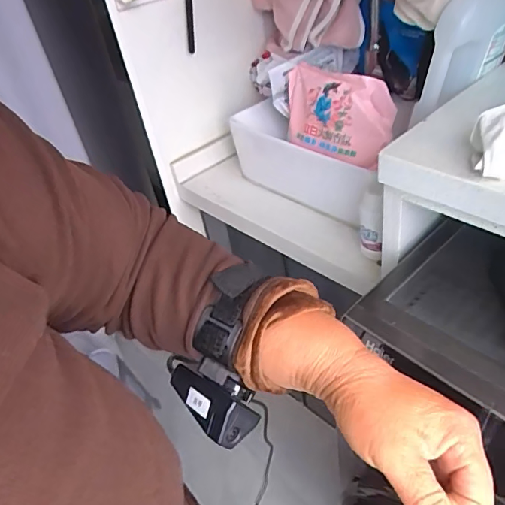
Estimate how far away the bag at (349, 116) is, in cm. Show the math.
Opposite edges: (288, 116), (395, 116)
Actual size ≈ 20.5 cm
Size in the image = 395 - 288 = 107 px
Focal length ≈ 480 px
Depth = focal length × actual size / size in the image = 480 × 20.5 / 107 = 92.0 cm
